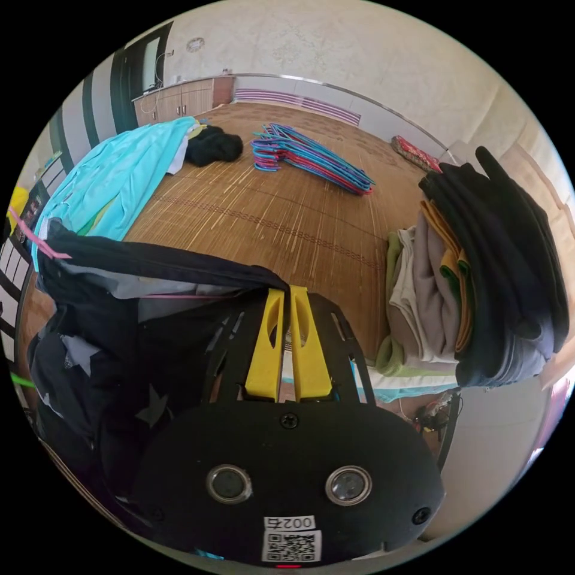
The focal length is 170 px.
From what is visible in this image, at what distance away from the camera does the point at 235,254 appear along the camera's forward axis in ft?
0.982

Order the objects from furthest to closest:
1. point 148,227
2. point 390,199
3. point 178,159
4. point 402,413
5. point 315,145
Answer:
point 402,413
point 390,199
point 315,145
point 178,159
point 148,227

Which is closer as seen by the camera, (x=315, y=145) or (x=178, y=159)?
(x=178, y=159)

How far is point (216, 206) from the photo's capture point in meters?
0.344

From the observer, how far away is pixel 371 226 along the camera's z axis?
43.5 cm

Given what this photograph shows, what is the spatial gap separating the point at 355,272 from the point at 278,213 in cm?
22.2

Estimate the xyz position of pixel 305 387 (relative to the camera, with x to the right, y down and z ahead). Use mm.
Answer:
(6, 39, 60)

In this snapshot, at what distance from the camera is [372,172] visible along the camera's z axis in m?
0.653

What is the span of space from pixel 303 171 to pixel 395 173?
72.7 centimetres

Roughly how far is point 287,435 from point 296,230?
14.35 inches

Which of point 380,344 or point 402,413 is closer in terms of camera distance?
point 380,344

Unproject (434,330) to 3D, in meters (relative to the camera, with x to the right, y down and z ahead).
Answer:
(0.227, 0.065, 0.198)

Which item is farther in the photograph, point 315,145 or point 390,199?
point 390,199

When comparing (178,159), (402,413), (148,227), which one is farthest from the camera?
(402,413)

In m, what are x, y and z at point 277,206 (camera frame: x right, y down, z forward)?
(-0.031, -0.200, 0.380)

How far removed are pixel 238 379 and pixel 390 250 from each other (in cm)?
43.9

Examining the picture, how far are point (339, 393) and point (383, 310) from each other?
0.322 m

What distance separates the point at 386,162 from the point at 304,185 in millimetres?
929

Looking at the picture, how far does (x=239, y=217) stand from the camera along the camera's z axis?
341 mm

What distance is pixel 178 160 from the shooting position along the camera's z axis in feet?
1.197

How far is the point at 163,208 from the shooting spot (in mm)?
313

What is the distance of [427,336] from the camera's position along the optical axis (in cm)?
21.1

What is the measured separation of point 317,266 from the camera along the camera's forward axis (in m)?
0.329
